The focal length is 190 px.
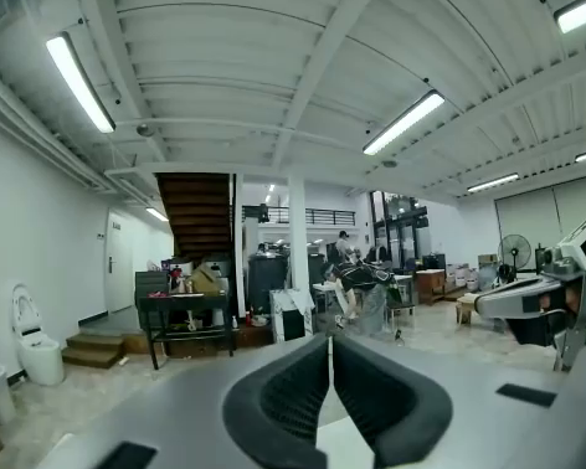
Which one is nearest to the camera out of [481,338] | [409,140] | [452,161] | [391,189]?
[481,338]

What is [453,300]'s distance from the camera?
305.7 centimetres

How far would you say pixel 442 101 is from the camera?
3.811ft

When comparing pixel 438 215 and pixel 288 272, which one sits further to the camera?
pixel 438 215

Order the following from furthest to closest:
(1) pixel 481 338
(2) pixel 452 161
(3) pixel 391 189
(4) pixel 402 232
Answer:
(4) pixel 402 232, (3) pixel 391 189, (2) pixel 452 161, (1) pixel 481 338

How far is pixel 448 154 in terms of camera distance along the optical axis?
7.889 feet

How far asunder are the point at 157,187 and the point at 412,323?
504.8 cm

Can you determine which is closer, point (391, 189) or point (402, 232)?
point (391, 189)

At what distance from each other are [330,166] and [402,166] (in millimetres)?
1387

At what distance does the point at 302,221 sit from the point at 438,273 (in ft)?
10.699

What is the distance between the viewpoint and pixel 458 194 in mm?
4052

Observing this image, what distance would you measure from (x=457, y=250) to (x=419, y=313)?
308.7cm

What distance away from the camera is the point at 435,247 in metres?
4.670

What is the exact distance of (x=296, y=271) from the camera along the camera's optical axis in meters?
2.719

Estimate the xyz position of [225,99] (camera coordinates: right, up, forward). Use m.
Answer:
(-0.751, 1.412, 1.736)

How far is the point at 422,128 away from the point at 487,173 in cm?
250.2

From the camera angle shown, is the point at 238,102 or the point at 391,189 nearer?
the point at 238,102

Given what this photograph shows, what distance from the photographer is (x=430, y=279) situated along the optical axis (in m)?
3.266

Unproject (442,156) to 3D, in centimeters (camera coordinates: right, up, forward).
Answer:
(255.5, 142.5, 251.5)

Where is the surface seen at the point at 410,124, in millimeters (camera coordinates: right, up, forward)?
(1174, 1179, 1557)

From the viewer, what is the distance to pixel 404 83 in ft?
4.499

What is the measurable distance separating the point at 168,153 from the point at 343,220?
13.741ft

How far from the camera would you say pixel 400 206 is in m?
4.634
